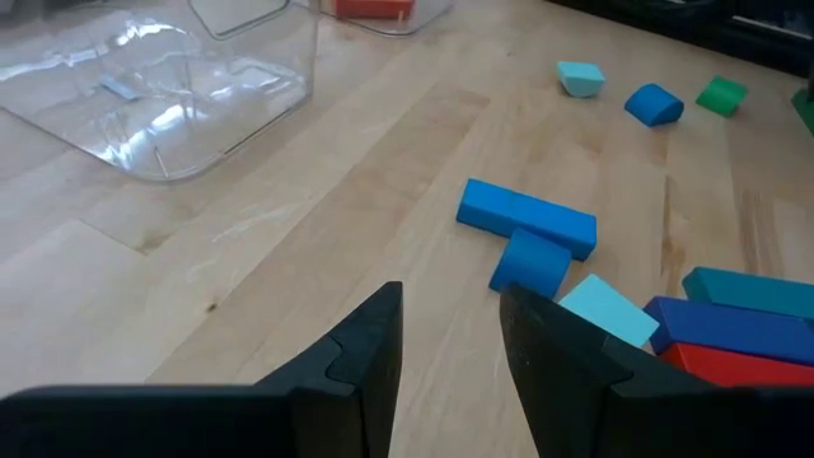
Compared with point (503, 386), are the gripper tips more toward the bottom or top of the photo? Top.
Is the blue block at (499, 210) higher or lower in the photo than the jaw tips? Higher.
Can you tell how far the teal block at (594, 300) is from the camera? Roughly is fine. 19 cm.
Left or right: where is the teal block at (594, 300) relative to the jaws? Right.
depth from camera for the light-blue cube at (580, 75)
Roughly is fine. 35 cm.
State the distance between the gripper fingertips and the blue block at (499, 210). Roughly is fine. 12 cm.
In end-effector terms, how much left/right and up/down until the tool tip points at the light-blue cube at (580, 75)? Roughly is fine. 13 cm to the right, then 6 cm up.
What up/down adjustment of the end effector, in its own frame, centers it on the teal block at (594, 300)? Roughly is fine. 4 cm down.
